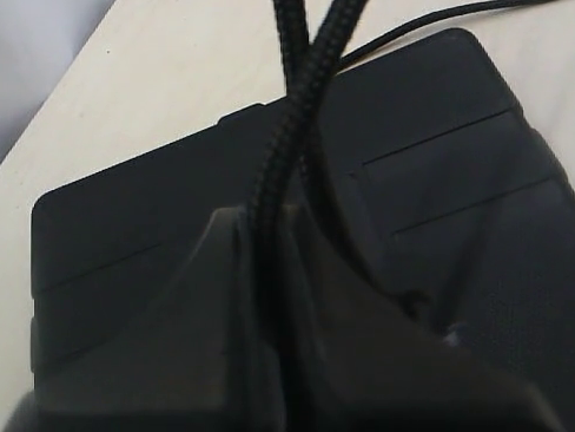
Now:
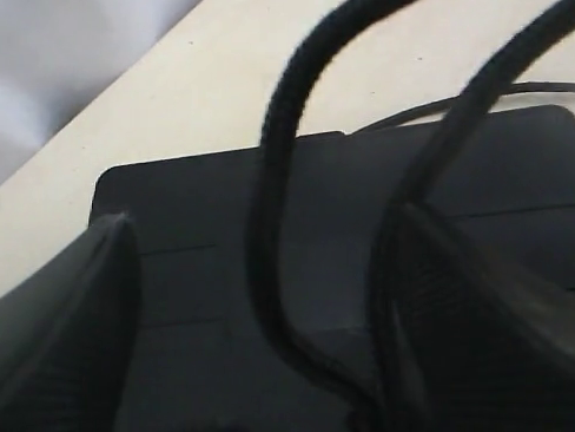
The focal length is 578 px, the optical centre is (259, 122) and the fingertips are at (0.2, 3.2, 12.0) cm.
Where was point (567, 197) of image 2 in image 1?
[476, 114]
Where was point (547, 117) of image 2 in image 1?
[447, 42]
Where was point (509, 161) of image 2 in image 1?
[418, 92]
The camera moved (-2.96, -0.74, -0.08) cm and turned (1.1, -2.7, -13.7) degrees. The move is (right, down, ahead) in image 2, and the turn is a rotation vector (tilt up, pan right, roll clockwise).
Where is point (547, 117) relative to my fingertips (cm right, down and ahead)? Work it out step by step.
Same point in image 1: (447, 42)
Lens distortion: small
With the camera's turn undone = (447, 42) rotated by (-1.1, 2.7, 13.7) degrees = (490, 103)
Disparity in x = 490 − 547 = -57 px
Pixels from centre = 490 − 259 = 231 px
Depth = (focal length × move right − pixels from centre × move ahead) / disparity = (578 × (-2.96) − 231 × (-0.08)) / (-57) = (-1710.88 − (-18.48)) / (-57) = -1692.4 / (-57) = 29.7 cm
Right of the camera ≈ 14.6 cm
Down from the camera ≈ -0.3 cm
Offset = (right, down, depth) − fingertips = (14.6, -0.3, 29.7) − (0.2, 3.2, 12.0) = (14.4, -3.5, 17.7) cm
Between the fingers? no
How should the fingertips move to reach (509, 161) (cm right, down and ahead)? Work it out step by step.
Same point in image 1: (418, 92)
Lens distortion: small
With the camera's turn undone = (418, 92) rotated by (-1.1, 2.7, 13.7) degrees = (449, 145)
Disparity in x = 449 − 509 = -60 px
Pixels from centre = 449 − 259 = 190 px
Depth = (focal length × move right − pixels from centre × move ahead) / disparity = (578 × (-2.96) − 190 × (-0.08)) / (-60) = (-1710.88 − (-15.2)) / (-60) = -1695.68 / (-60) = 28.3 cm
Right of the camera = (x − centre x) × depth / focal length = (509 − 259) × 28.3 / 578 = 12.2 cm
Down from the camera = (y − centre y) × depth / focal length = (161 − 122) × 28.3 / 578 = 1.9 cm
Offset = (right, down, depth) − fingertips = (12.2, 1.9, 28.3) − (0.2, 3.2, 12.0) = (12.0, -1.3, 16.3) cm
Between the fingers? no
